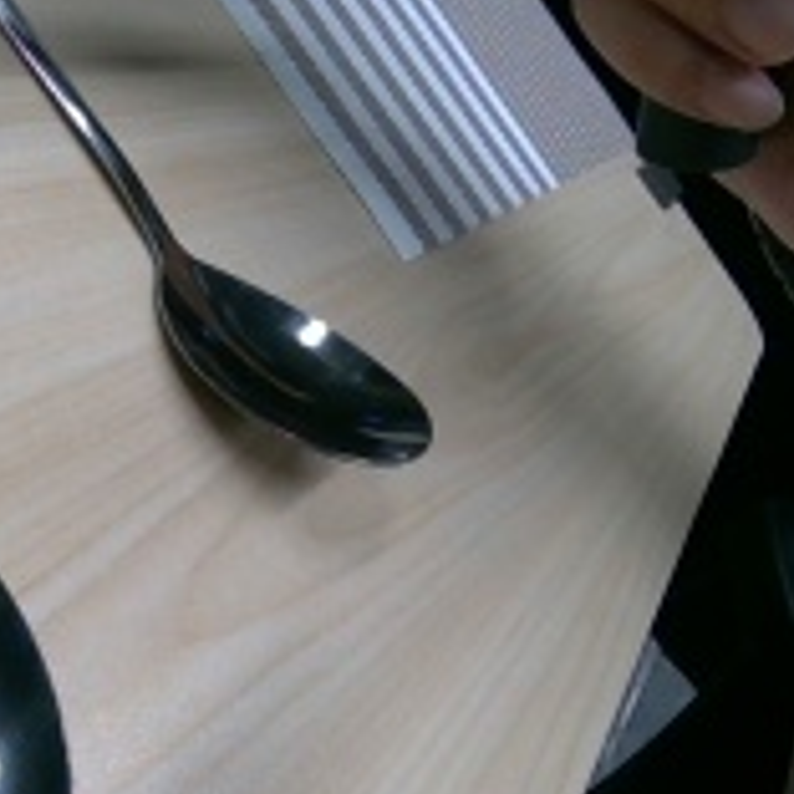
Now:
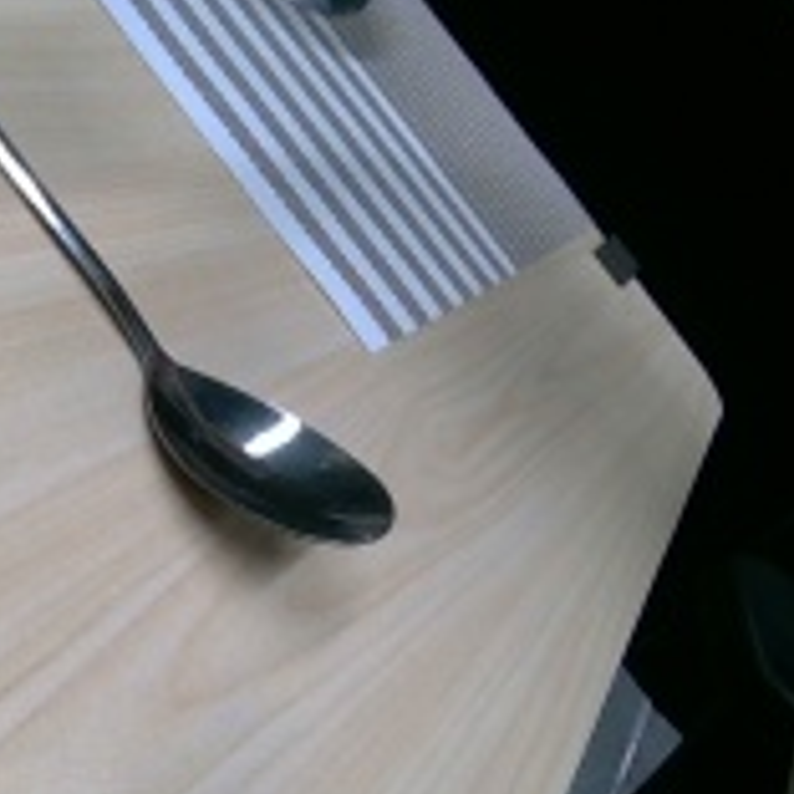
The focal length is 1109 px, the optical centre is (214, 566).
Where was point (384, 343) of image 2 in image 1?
[418, 251]
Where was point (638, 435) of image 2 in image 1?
[680, 366]
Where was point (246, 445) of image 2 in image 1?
[270, 353]
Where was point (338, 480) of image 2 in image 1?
[371, 395]
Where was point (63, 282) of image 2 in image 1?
[68, 159]
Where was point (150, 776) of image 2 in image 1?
[151, 719]
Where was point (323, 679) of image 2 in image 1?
[346, 615]
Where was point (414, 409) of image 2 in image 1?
[449, 325]
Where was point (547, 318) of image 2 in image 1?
[588, 236]
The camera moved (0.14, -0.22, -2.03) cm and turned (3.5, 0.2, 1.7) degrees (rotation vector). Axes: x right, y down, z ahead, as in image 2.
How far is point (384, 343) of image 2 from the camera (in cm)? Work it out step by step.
Same point in image 1: (418, 251)
Lens distortion: small
Without the rotation = (418, 251) rotated by (-3.5, -0.2, -1.7) degrees = (403, 317)
Disparity in y = 317 − 343 = -26 px
Pixels from centre = 317 − 566 = -249 px
Depth = (focal length × move down − pixels from centre × move ahead) / disparity = (1109 × (-0.22) − (-249) × (-2.03)) / (-26) = (-243.98 − 505.47) / (-26) = -749.45 / (-26) = 28.8 cm
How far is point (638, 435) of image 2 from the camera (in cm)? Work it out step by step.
Same point in image 1: (680, 366)
Lens distortion: small
Without the rotation = (680, 366) rotated by (-3.5, -0.2, -1.7) degrees = (666, 422)
Disparity in x = 666 − 638 = 28 px
Pixels from centre = 666 − 214 = 452 px
Depth = (focal length × move right − pixels from centre × move ahead) / disparity = (1109 × 0.14 − 452 × (-2.03)) / 28 = (155.26 − (-917.56)) / 28 = 1072.82 / 28 = 38.3 cm
